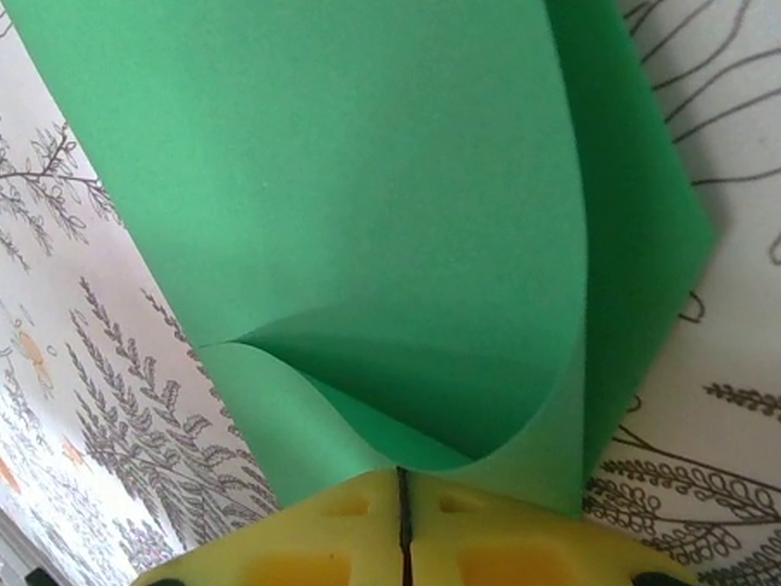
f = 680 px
Prompt: how far to the smooth bright-green paper sheet seen at (334, 56) from the fingertips
In metres, please. A rough figure will do. Tell me briefly.
Response: The gap is 0.06 m.

